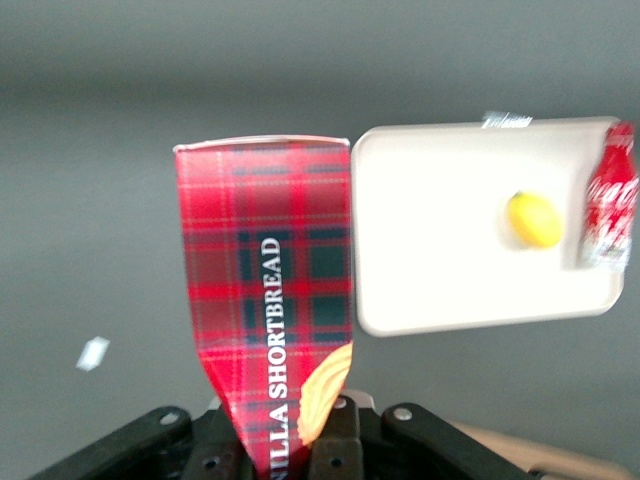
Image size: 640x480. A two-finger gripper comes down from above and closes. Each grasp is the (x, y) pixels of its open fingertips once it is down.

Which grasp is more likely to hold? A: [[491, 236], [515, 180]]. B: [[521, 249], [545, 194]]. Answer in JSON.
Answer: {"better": "B", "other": "slips"}

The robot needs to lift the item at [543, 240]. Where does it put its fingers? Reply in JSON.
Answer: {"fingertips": [[524, 187], [537, 252]]}

